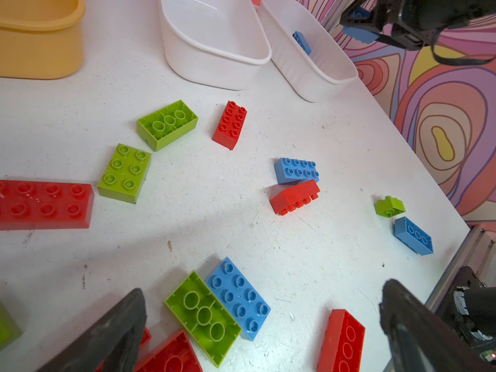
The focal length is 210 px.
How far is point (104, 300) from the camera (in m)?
0.167
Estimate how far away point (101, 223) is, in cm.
18.9
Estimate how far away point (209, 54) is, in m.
0.272
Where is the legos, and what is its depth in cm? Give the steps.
Position in the image: (32, 205)
Opposite edges: (31, 229), (33, 181)
Span in pixels = √((33 - 31)² + (229 - 181)²) = 48 px
True span ≈ 3.5 cm
Depth = focal length · true span / span in pixels = 210 · 3.5 / 48 = 15.3 cm
